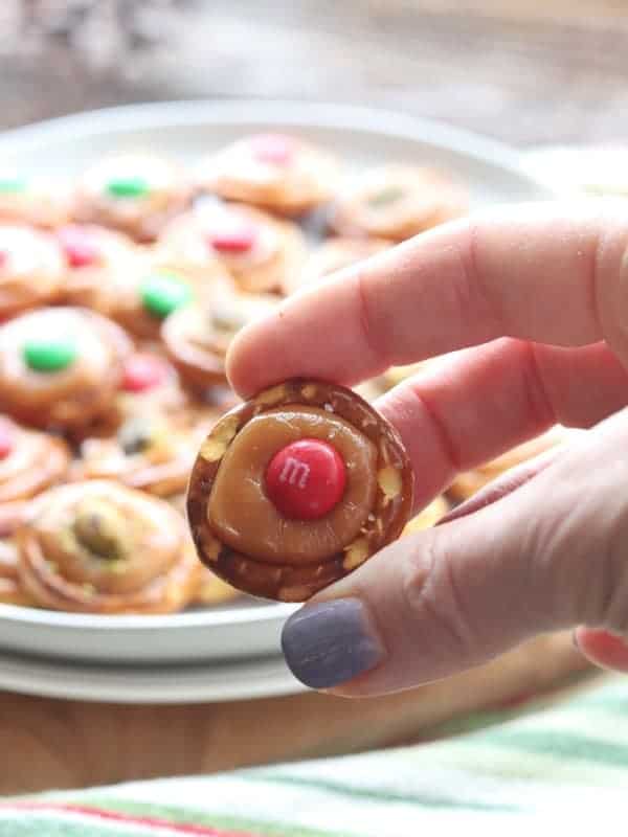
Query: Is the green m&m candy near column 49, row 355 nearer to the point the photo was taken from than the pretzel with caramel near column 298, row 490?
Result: No.
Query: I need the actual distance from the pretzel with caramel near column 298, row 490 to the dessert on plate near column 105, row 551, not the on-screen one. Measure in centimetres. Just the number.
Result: 12.0
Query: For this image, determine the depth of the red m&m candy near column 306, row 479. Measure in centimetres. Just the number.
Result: 29.5
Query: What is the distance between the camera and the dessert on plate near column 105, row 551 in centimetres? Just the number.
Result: 40.5
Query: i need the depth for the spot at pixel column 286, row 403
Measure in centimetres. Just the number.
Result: 31.2
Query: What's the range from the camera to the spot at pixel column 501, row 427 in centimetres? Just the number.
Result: 35.6
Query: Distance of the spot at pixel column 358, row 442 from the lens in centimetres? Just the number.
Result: 30.4
